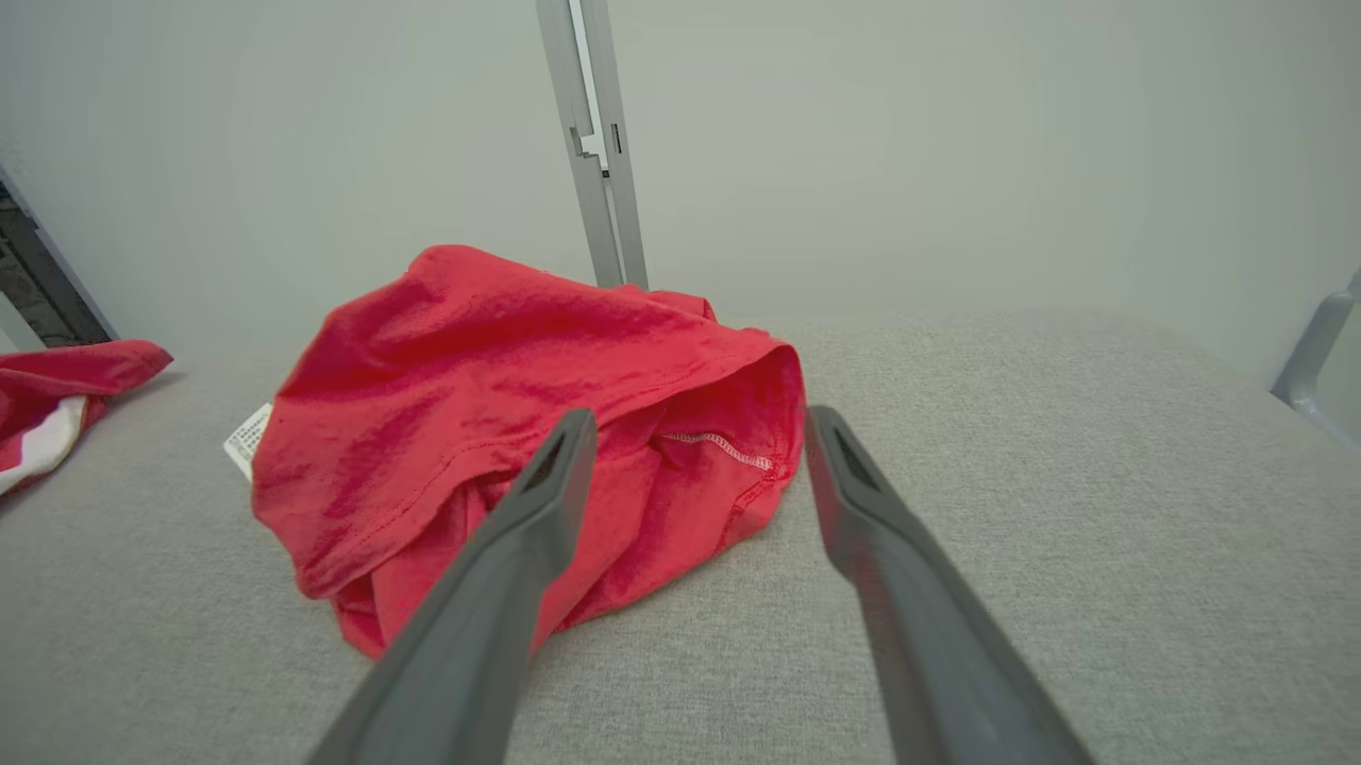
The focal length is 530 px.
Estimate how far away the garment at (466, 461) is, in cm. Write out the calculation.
Physical span: about 21.7 cm
Opposite edges: (270, 418), (762, 526)
Span in the image = sqrt((762 - 270)^2 + (526 - 418)^2) = 504 px
Distance from the camera = focal length * physical span / span in the image = 530 * 21.7 / 504 = 22.8 cm
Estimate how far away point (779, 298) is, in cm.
74.7
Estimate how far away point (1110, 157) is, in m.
0.60
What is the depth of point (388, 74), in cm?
65.0
